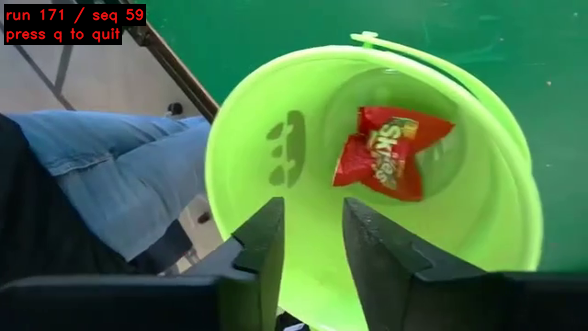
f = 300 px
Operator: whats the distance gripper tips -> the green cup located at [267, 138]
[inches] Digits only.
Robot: 3.5
